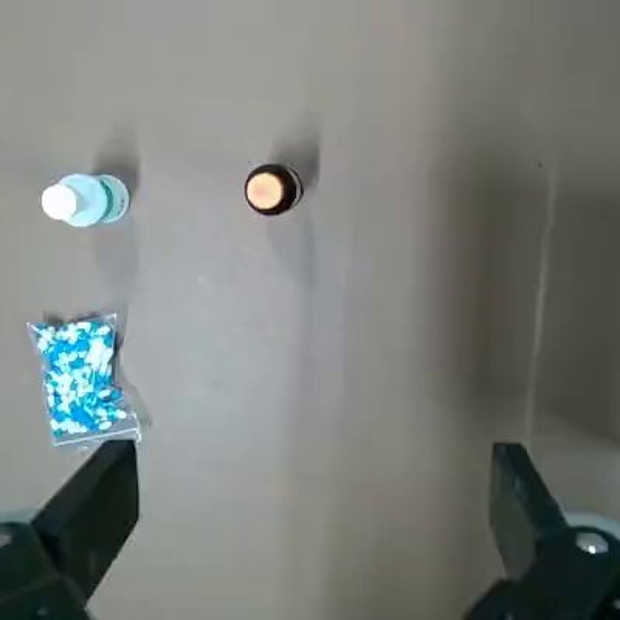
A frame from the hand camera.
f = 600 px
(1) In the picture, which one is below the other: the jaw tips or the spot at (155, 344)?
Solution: the jaw tips
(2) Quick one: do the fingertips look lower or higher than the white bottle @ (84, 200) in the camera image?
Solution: lower
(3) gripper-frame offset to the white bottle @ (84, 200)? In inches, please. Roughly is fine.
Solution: 9 in left; 2 in up; 14 in forward
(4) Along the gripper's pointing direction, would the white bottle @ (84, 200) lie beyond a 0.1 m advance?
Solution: yep
